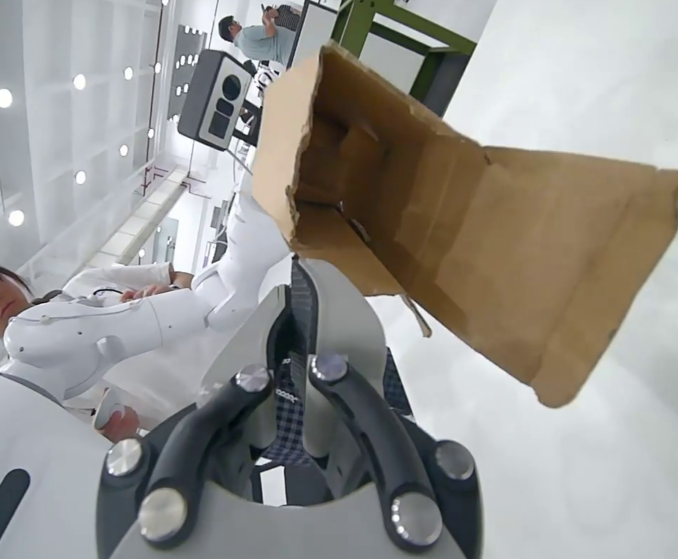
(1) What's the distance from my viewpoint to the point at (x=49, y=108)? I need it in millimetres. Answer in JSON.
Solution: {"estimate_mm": 3699}
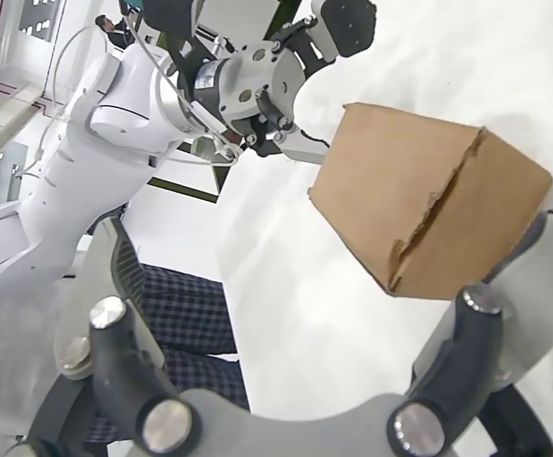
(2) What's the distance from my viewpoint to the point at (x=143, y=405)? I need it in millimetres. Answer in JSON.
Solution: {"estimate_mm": 68}
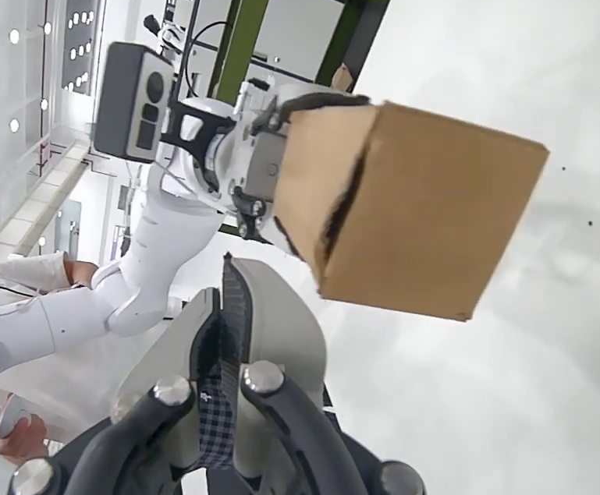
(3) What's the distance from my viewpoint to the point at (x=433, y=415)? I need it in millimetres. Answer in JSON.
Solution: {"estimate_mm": 338}
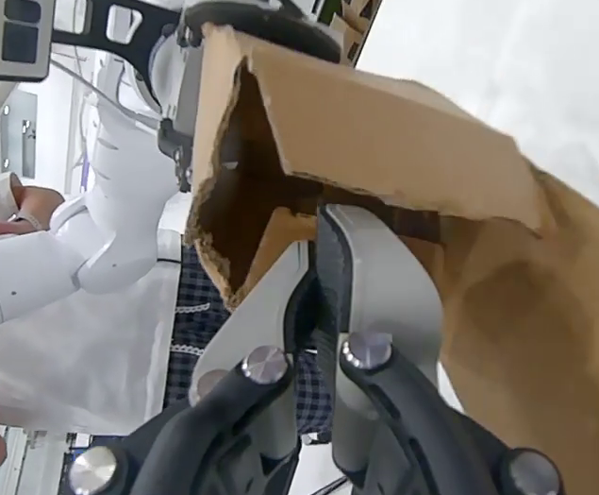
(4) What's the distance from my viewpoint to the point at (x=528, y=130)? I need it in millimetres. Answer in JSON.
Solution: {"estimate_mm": 315}
